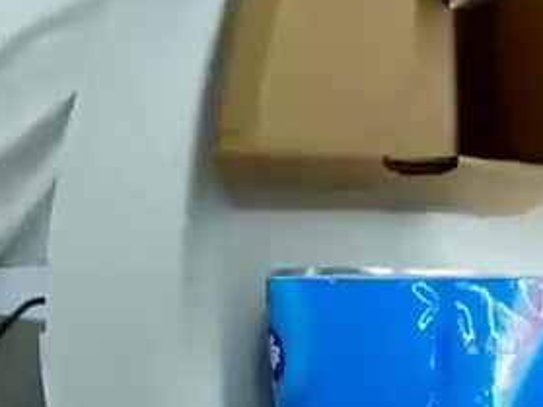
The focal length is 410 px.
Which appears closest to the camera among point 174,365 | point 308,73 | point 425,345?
point 425,345

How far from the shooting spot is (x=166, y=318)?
232 mm

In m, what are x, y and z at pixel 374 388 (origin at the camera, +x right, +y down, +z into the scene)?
(0.026, 0.049, 0.098)

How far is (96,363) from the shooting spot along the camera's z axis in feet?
0.756

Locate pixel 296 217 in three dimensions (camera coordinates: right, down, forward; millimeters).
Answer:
(15, 8, 238)

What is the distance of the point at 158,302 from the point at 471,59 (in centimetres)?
25.3

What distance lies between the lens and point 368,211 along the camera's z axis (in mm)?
235

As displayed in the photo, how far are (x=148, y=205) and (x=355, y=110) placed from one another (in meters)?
0.136

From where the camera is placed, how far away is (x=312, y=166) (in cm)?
15.7

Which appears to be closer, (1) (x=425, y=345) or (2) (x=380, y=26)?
(1) (x=425, y=345)

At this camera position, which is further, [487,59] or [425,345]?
[487,59]

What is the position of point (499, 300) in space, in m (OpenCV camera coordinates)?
(0.064, 0.027, 0.100)

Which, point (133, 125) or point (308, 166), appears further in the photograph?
point (133, 125)

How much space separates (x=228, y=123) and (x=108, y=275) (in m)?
0.142

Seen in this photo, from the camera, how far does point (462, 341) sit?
3.86 inches

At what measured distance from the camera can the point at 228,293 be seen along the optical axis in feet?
0.762

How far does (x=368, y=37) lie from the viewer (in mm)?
257

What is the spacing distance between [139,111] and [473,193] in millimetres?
213

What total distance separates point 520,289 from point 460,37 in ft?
0.710

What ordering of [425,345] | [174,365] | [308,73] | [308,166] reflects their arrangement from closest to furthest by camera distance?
[425,345] < [308,166] < [174,365] < [308,73]

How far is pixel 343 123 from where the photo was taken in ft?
0.799

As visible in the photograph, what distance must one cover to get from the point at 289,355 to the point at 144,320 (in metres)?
0.154

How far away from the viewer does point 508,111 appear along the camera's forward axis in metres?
0.211
